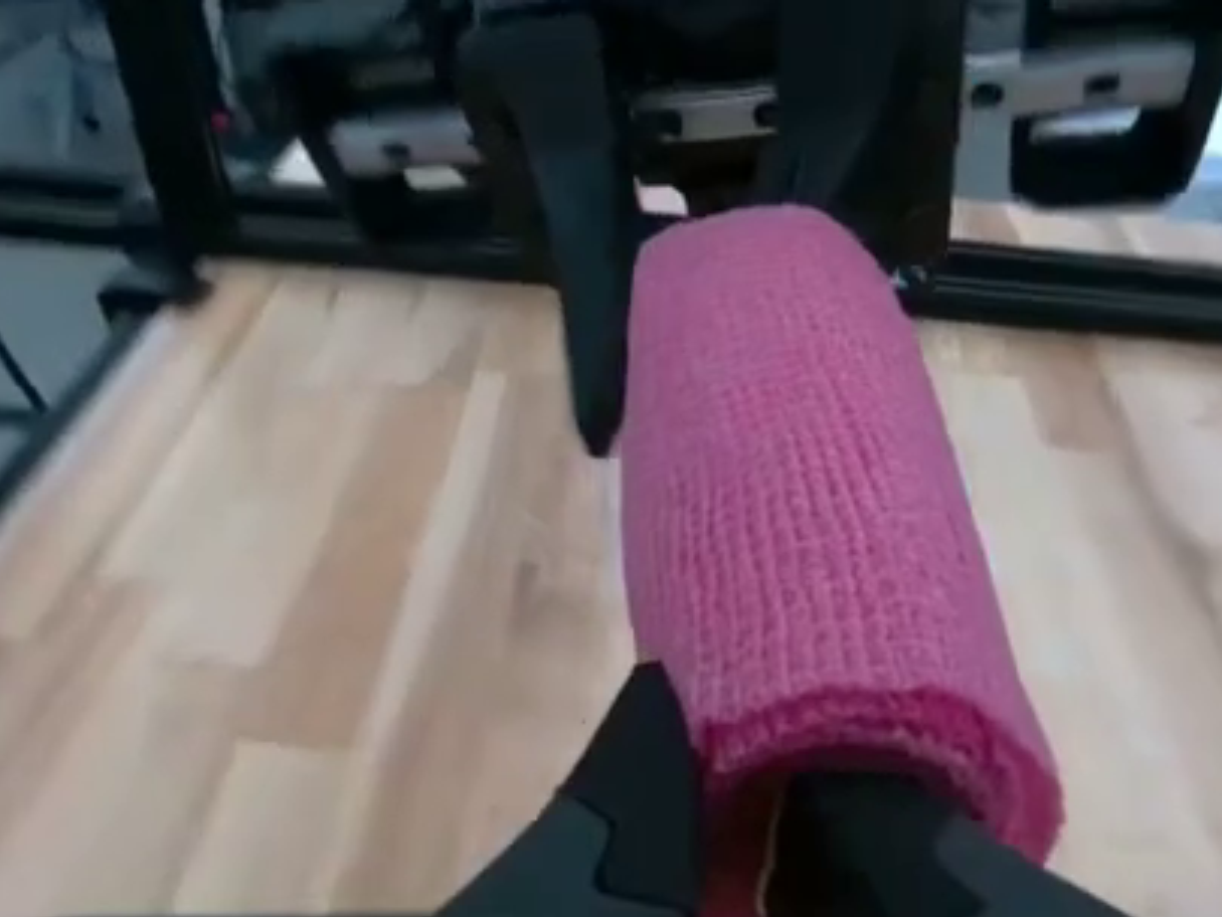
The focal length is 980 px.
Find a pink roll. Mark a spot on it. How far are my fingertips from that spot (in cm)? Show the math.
Where the fingertips would meet: pixel (729, 711), depth ≈ 10.9 cm
Pink roll: pixel (810, 592), depth ≈ 9.1 cm
Ahead = object depth − fingertip depth = 9.1 − 10.9 = -1.8 cm
Right of the fingertips ≈ 0.6 cm
Down from the fingertips ≈ -1.4 cm
Straight-line distance = √(ahead² + right² + down²) = √((-1.8)² + 0.6² + (-1.4)²) = 2.4 cm
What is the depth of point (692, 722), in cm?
8.9
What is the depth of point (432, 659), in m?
0.38
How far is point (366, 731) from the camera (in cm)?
35.1
